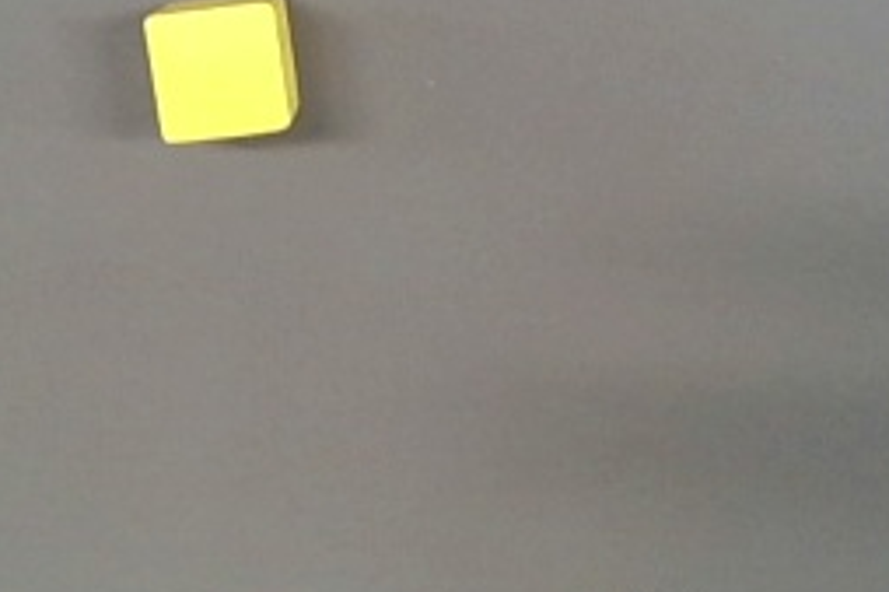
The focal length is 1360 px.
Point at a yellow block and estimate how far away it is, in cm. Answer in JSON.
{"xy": [222, 71], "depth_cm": 50.5}
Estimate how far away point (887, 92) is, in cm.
54.7
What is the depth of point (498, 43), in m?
0.551
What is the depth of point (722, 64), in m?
0.548
